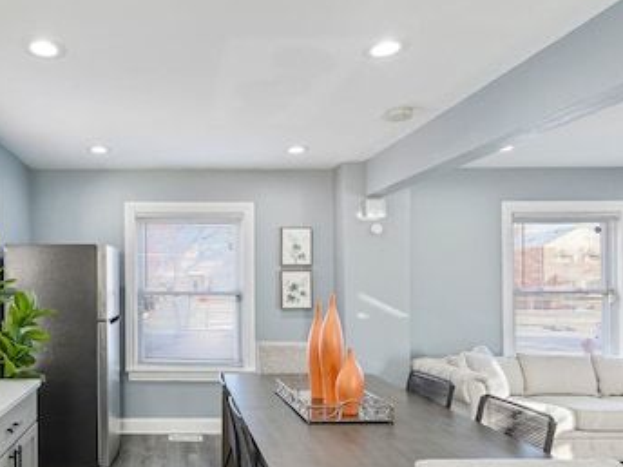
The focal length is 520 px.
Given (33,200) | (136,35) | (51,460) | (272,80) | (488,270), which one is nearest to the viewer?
(136,35)

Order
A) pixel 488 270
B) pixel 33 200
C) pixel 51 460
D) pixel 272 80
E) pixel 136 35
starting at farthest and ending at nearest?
pixel 488 270 > pixel 33 200 > pixel 51 460 > pixel 272 80 > pixel 136 35

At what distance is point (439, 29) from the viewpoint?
8.09ft

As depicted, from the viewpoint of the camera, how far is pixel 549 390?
188 inches

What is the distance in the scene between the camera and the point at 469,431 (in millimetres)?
2243

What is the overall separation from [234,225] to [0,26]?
3072mm

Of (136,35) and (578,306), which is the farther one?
(578,306)

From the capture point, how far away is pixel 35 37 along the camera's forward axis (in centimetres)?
222

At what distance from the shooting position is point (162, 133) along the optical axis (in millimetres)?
3721

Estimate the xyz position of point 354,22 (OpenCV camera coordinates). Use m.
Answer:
(0.15, -0.86, 2.34)

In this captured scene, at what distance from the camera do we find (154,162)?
15.0 ft

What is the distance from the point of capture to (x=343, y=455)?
1830mm

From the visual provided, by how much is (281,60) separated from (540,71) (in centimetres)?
121

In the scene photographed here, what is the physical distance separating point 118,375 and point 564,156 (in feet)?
14.4

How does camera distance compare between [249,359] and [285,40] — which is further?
[249,359]

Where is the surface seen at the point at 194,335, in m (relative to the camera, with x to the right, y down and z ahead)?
(-1.13, 0.98, 4.84)

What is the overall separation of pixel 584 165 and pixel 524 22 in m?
3.54

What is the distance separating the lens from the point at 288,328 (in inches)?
197

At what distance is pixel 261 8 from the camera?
216cm

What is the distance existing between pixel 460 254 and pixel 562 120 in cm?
273

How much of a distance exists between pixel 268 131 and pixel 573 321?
12.1 ft

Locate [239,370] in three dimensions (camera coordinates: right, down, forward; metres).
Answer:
(-0.69, 1.30, 4.83)
